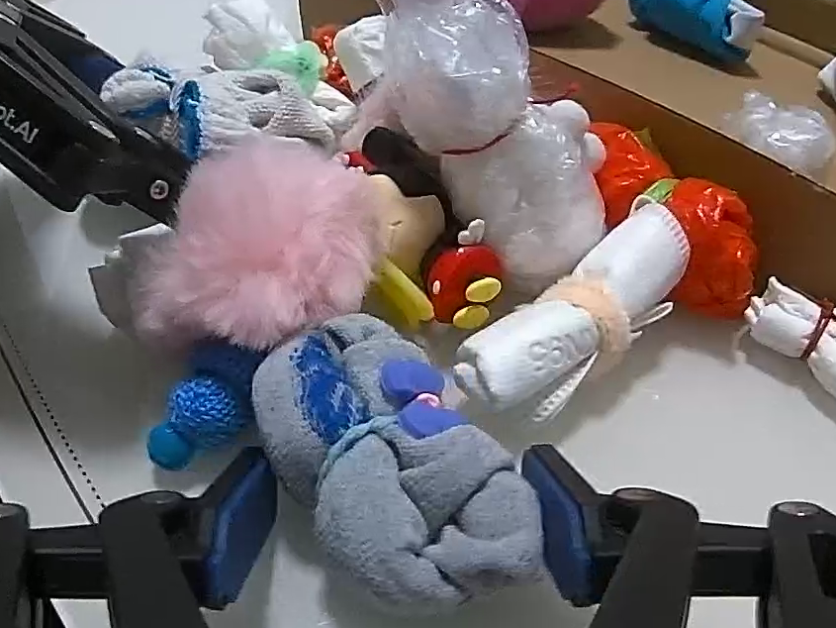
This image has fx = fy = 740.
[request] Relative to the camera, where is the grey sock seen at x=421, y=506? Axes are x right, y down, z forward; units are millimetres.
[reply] (4, 35, 119)
